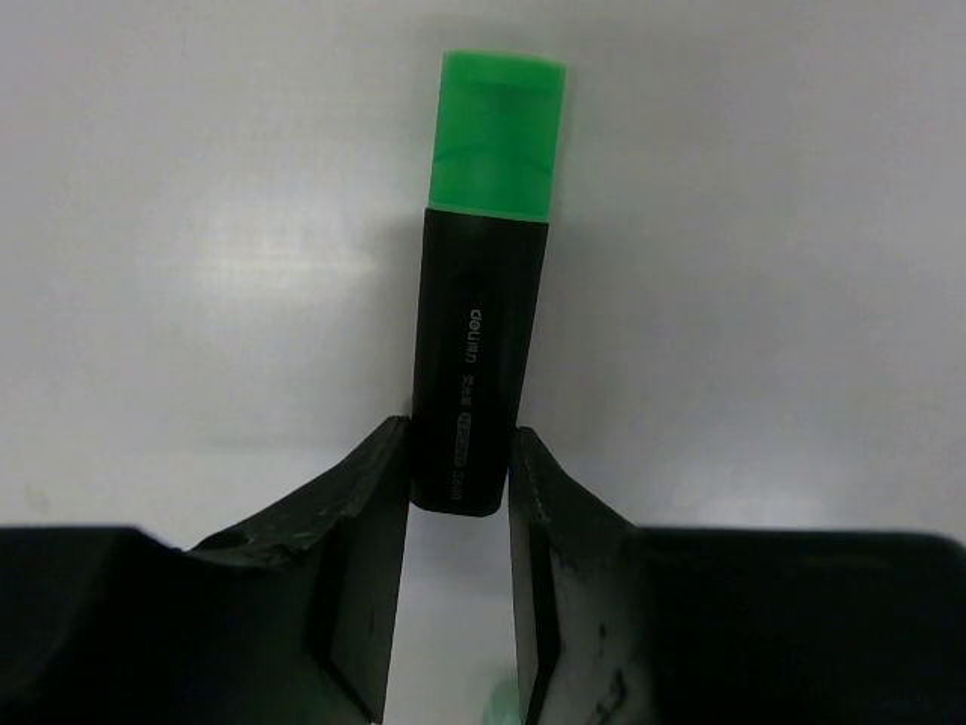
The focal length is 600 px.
**Question:** In gripper-forward terms, how far away is the green marker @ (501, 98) from the tips?
**Answer:** Approx. 4 cm.

**Question:** To get my fingers lined up with the green marker, which way and how far do I move sideways?
**Answer:** Right by 1 cm.

